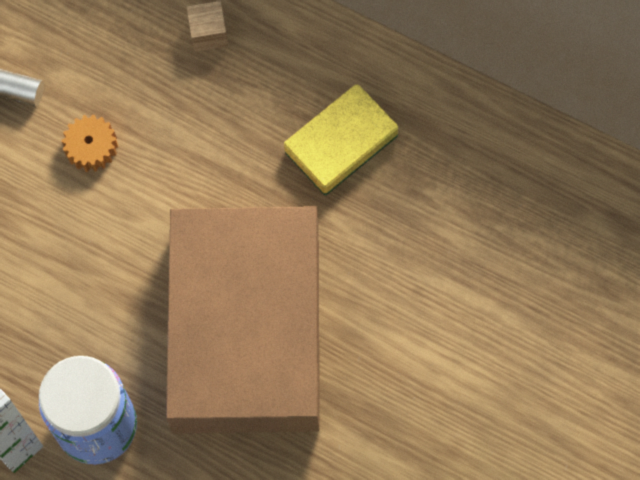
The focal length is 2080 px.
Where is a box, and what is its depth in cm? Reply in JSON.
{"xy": [243, 320], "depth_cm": 194.8}
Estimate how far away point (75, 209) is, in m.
2.054
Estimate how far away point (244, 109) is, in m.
2.081
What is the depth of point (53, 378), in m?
1.875
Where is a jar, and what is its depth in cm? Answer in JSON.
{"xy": [87, 410], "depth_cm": 186.5}
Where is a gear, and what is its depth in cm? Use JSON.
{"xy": [94, 136], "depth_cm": 205.6}
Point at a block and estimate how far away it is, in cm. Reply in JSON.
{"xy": [207, 26], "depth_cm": 207.4}
